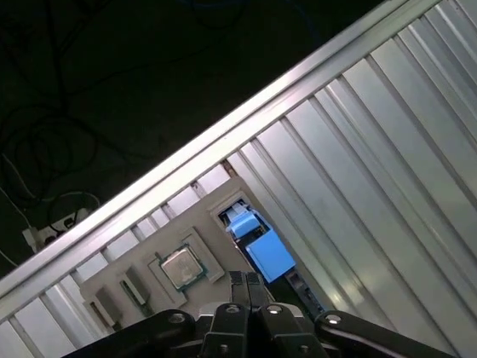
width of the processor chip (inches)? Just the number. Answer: 1.4
